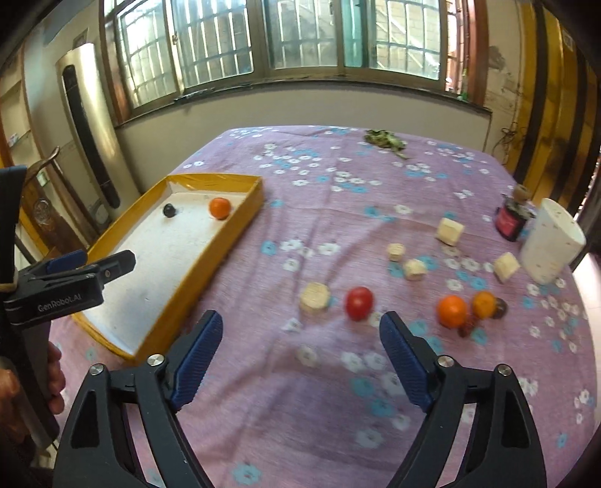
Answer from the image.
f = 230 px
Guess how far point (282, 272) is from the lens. 10 inches.
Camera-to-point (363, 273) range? 10 inches.
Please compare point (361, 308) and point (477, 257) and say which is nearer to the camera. Point (361, 308).
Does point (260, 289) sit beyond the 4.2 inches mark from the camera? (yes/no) Yes.
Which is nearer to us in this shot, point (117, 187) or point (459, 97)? Point (459, 97).
